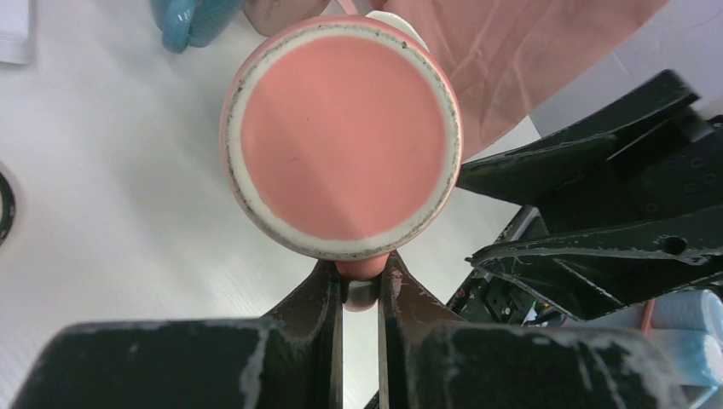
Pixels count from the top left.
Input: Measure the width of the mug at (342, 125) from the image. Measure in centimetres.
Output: 6
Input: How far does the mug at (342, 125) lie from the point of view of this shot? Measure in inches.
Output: 3
